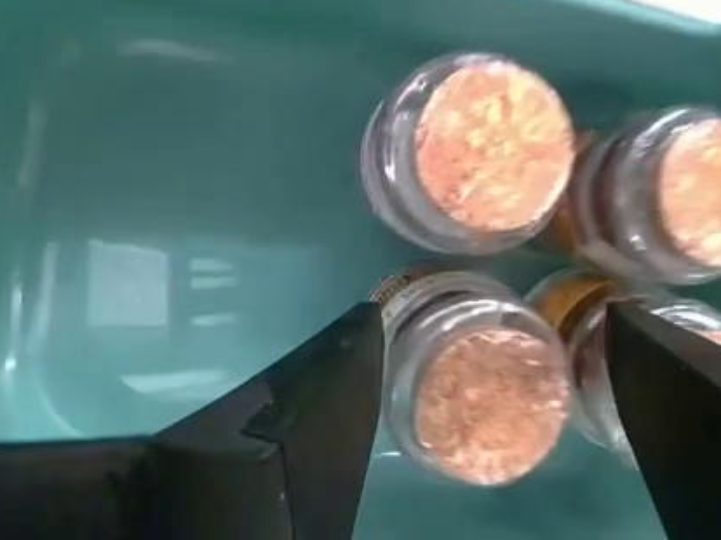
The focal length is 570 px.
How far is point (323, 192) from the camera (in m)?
0.159
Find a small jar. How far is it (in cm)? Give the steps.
Position in the image: (465, 148)
Edge pixels: (421, 246), (513, 64)
Span in the image = sqrt((513 - 421)^2 + (246 - 64)^2) = 204 px
True span: about 4.0 cm
Distance = focal length * true span / span in the image = 570 * 4.0 / 204 = 11.2 cm
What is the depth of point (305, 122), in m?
0.157
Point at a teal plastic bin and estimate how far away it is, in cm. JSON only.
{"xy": [145, 61], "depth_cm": 14.7}
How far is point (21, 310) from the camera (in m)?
0.143
